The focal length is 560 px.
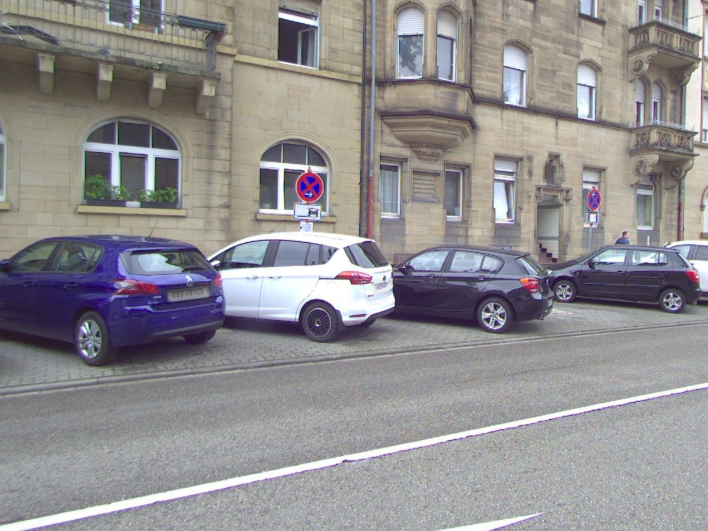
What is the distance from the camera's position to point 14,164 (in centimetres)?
1139

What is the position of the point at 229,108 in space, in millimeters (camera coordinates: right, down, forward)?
(-3010, -3684, 13645)

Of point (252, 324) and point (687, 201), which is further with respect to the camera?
point (687, 201)

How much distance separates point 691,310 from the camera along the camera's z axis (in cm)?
1261

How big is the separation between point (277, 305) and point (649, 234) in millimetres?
18323

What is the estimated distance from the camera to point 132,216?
12.4 m

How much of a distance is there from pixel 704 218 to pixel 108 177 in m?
23.6

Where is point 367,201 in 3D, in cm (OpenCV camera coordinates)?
(41, -173, 1551)

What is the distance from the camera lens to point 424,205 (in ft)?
53.9

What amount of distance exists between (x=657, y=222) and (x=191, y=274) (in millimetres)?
20438

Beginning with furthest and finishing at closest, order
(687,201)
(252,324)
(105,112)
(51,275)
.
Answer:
(687,201)
(105,112)
(252,324)
(51,275)

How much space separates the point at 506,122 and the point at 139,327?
46.9 feet

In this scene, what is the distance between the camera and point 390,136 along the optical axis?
1578cm

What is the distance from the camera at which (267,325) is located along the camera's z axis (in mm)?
9176

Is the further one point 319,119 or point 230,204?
point 319,119

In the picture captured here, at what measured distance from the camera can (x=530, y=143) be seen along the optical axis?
1836 centimetres

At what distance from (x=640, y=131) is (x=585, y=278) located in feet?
34.0

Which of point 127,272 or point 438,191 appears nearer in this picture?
point 127,272

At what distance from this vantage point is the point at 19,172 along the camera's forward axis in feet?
37.4

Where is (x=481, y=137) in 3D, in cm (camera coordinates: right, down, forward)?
(405, -388, 1731)

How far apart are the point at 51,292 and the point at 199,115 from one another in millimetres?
6752

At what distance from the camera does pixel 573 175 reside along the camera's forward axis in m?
19.4

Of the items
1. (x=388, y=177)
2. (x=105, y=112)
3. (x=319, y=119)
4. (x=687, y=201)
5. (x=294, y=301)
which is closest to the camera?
(x=294, y=301)
